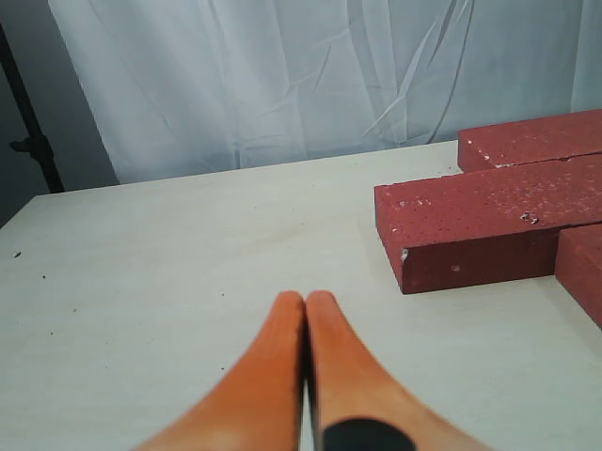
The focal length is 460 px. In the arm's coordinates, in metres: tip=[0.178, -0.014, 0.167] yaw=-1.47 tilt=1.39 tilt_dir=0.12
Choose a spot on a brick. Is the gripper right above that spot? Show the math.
Brick: pixel (480, 226)
Spot straight below the gripper: below the picture
Gap right in the picture ≈ 0.140 m
Gap up in the picture ≈ 0.246 m
Picture right, in the arm's axes = (cos(yaw), sin(yaw)) = (cos(-1.47), sin(-1.47)) = (0.101, -0.995)
Picture up, in the arm's axes = (-sin(yaw), cos(yaw)) = (0.995, 0.101)
Move = gap right × picture right + gap up × picture up = 0.140 × (0.101, -0.995) + 0.246 × (0.995, 0.101) = (0.259, -0.114) m
Goal = tip + move = (0.178, -0.014) + (0.259, -0.114) = (0.437, -0.128) m
Length of the move = √(0.259² + (-0.114)²) = 0.283 m
Lined up (within 0.02 m)? 0.283 ≥ 0.02, so no
